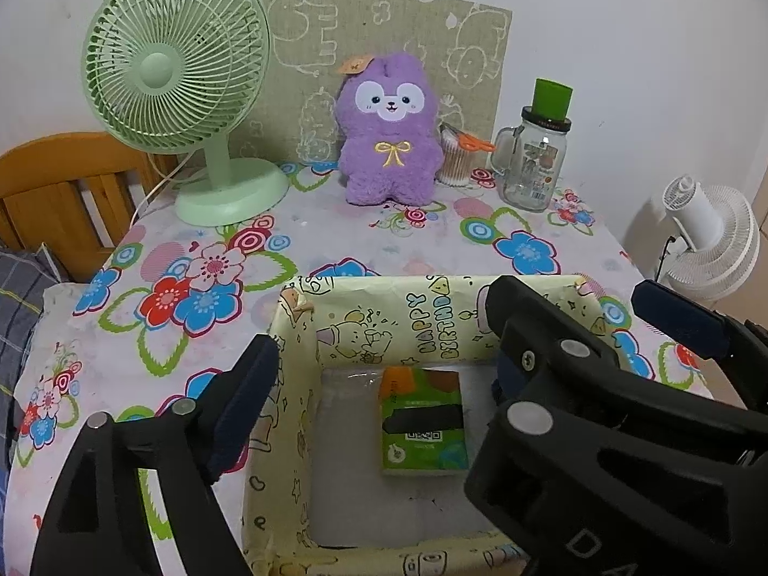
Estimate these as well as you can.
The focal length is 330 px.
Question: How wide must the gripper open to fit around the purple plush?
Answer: roughly 11.9 cm

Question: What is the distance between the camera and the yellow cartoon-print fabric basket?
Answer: roughly 20.1 cm

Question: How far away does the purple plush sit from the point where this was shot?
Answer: roughly 39.8 cm

